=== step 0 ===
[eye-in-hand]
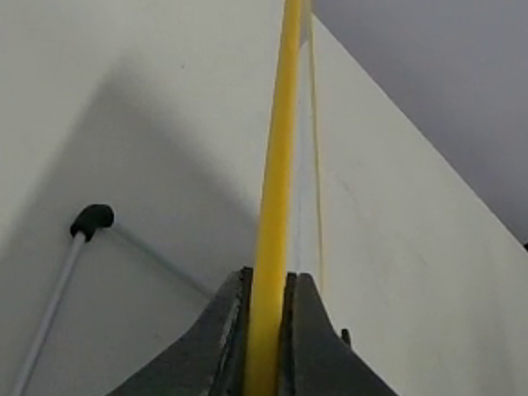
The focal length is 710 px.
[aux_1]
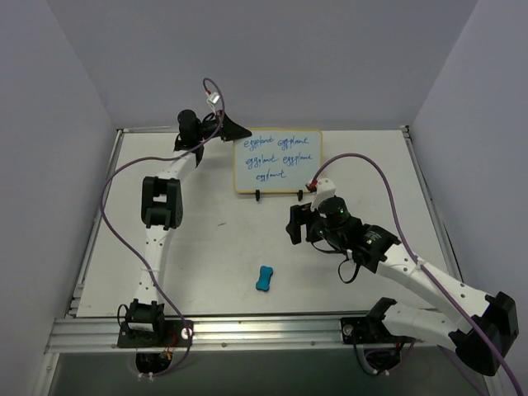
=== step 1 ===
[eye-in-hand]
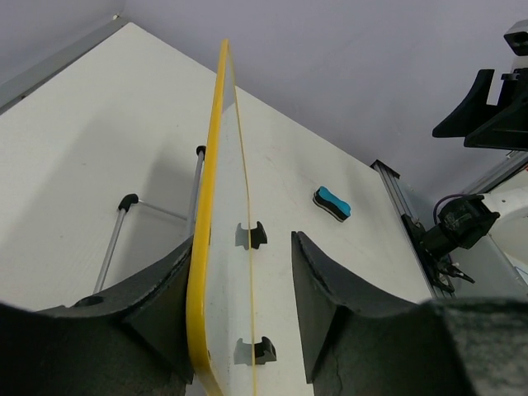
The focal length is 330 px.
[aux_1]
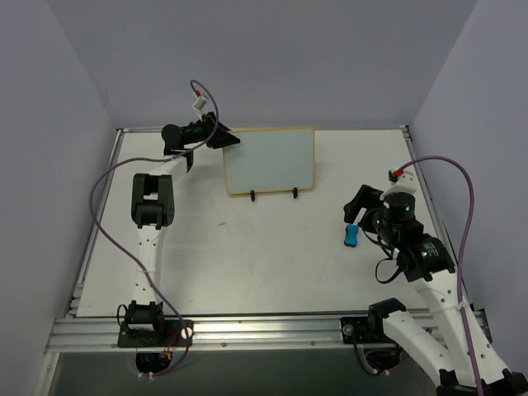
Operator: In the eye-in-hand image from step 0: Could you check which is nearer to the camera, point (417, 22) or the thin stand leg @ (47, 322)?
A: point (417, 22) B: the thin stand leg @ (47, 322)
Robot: B
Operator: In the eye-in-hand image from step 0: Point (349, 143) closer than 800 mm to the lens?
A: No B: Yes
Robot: B
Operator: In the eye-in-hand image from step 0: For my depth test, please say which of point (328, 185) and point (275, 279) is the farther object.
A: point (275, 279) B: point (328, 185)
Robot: B
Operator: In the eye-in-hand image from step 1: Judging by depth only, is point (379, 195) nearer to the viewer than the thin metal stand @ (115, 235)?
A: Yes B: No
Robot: B
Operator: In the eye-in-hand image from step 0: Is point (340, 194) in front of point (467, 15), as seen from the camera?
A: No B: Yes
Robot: B
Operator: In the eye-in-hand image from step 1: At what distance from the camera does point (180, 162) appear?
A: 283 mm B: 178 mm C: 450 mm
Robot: C
